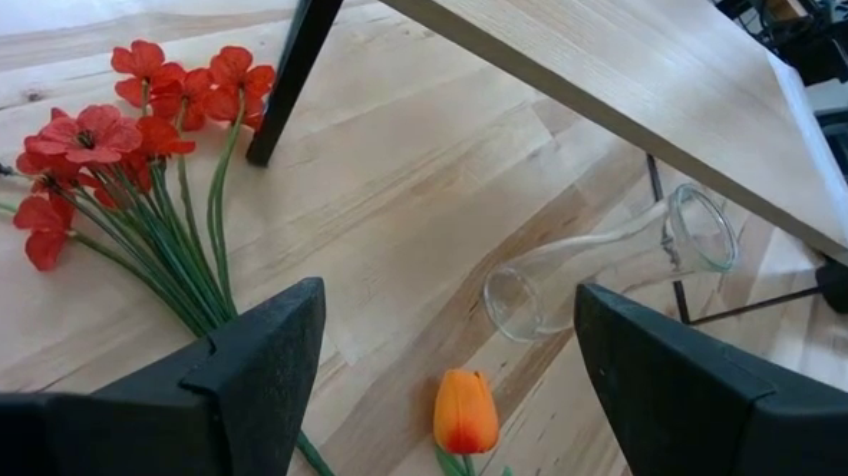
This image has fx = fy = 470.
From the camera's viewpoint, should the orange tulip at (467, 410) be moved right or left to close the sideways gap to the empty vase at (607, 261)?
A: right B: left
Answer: A: right
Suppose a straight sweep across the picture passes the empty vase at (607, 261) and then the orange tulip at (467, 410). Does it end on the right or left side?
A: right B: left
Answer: B: left
